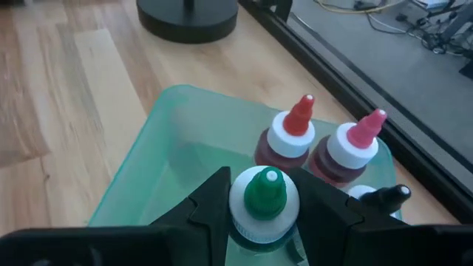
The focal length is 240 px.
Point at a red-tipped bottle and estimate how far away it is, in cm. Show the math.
Pixel: (281, 152)
Edges: (271, 125), (313, 140)
Size in pixels = sqrt((313 - 271)^2 + (140 - 125)^2) = 45 px
Real size: about 2.6 cm
Depth = focal length * real size / size in pixels = 240 * 2.6 / 45 = 13.9 cm
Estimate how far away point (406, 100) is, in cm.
168.6
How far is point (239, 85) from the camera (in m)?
0.30
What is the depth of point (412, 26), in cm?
234.5
